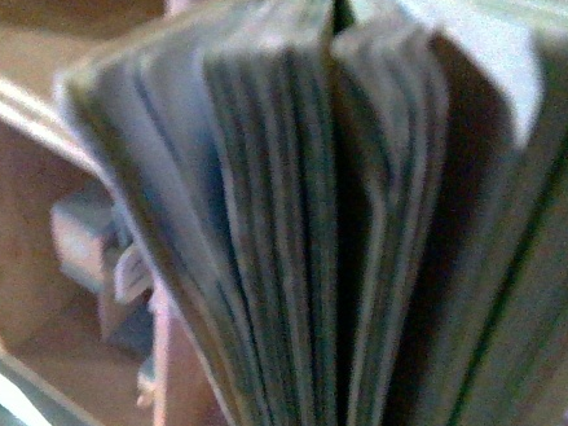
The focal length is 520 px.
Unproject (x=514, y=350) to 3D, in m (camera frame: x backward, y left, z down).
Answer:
(-0.061, -0.028, 0.017)

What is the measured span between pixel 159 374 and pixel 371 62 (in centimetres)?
56.6

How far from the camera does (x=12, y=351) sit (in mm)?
860

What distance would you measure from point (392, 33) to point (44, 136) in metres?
0.41

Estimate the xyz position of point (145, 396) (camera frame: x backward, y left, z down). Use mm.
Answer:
(-785, 215, 286)

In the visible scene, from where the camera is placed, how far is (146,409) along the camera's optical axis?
816 millimetres

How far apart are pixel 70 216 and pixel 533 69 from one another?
0.61 m

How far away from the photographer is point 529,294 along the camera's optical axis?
61 millimetres

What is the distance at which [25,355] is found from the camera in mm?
859

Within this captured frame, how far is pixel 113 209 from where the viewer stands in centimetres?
61.2

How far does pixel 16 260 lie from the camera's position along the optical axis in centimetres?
76.0

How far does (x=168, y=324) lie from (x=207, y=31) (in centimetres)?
45.9

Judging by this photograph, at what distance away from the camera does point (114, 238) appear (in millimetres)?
607

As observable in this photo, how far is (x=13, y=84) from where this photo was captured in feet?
1.39

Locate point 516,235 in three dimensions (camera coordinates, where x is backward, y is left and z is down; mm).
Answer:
(-60, -27, 3)

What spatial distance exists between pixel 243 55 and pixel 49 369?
0.92 metres

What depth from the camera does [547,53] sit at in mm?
60

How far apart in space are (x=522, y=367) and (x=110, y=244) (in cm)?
59.4
